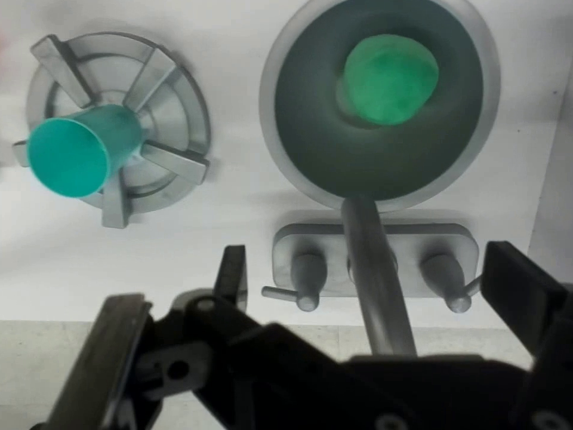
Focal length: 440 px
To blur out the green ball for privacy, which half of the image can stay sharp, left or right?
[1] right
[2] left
[2]
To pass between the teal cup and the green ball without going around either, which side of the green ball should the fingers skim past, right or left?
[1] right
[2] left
[2]
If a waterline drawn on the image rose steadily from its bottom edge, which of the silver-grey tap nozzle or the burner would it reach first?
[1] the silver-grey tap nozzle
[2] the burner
[1]
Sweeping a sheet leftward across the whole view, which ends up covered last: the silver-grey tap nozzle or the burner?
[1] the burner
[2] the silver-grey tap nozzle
[1]
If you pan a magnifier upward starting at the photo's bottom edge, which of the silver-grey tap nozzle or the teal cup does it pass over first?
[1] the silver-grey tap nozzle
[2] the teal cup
[1]
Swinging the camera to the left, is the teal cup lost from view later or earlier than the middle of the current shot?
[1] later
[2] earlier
[1]
